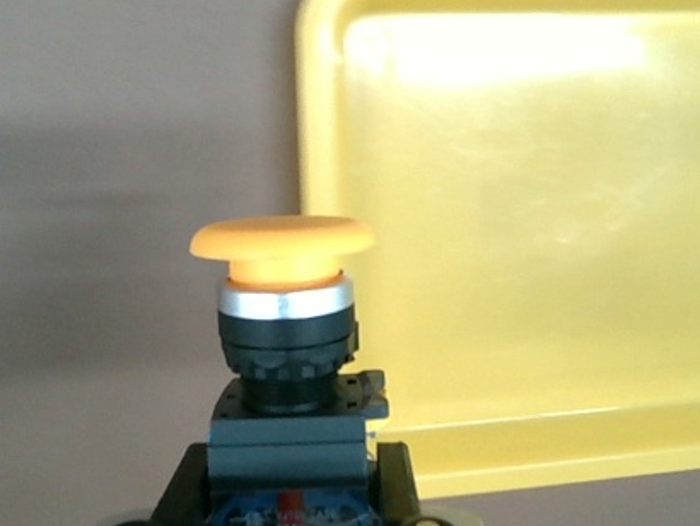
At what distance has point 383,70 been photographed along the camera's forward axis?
31.2cm

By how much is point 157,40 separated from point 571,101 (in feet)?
0.664

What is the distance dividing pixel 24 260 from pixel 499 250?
0.235 m

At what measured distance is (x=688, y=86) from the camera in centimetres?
33.6

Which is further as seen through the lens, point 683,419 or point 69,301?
point 683,419

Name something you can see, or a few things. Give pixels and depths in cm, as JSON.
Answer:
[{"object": "yellow tray", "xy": [593, 234], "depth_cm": 34.9}, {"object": "yellow-capped button", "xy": [284, 388], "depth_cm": 13.9}]

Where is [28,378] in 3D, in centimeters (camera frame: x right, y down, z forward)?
(-15.9, 5.7, 32.6)

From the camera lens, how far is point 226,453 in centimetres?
13.7

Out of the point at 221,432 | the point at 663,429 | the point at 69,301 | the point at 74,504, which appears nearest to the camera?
the point at 221,432

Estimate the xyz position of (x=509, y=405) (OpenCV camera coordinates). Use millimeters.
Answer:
(88, 78, 368)

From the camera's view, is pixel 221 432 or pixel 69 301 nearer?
pixel 221 432

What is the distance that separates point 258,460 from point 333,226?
0.051 metres

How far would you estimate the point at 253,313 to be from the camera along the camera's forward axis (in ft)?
0.440

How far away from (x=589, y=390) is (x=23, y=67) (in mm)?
333

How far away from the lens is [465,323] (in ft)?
1.154

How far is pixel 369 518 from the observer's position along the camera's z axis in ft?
0.454

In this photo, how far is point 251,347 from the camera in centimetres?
13.6

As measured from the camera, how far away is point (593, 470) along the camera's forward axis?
0.352 metres
